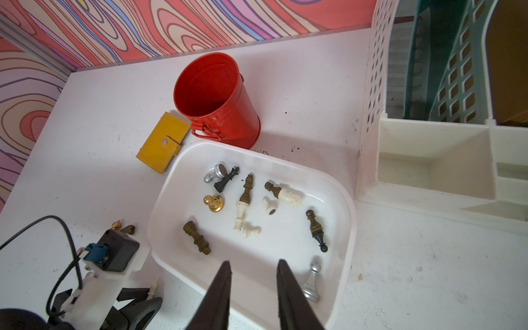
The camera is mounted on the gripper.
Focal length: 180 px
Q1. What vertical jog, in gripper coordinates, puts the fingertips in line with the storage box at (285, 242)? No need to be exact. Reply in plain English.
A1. The up/down offset of the storage box at (285, 242) from the tool axis, in the gripper frame, is 12 centimeters down.

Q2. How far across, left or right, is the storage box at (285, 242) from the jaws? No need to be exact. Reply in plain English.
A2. The left/right displacement of the storage box at (285, 242) relative to the tool tip is 4 centimeters to the right.

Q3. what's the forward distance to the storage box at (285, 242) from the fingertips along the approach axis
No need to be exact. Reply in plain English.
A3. The forward distance from the fingertips along the approach axis to the storage box at (285, 242) is 13 centimeters.

